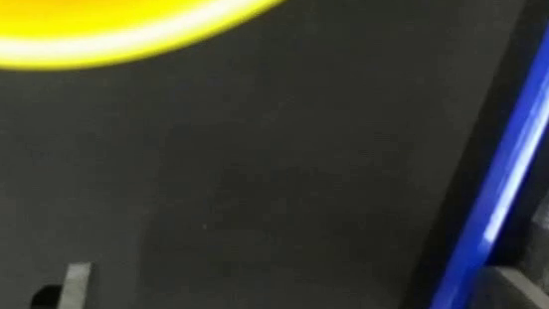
Is the spot at (175, 6) less than 8 cm away from where the picture was taken? Return a boolean. true
At what distance from the camera does the spot at (248, 129) appear? Tell me briefly. I'd estimate 16.0 cm.
Estimate the camera's range to the black mat at (119, 166). Tell me briefly. Maybe 16.0 cm.
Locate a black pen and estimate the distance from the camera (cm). I can't spot any black pen.
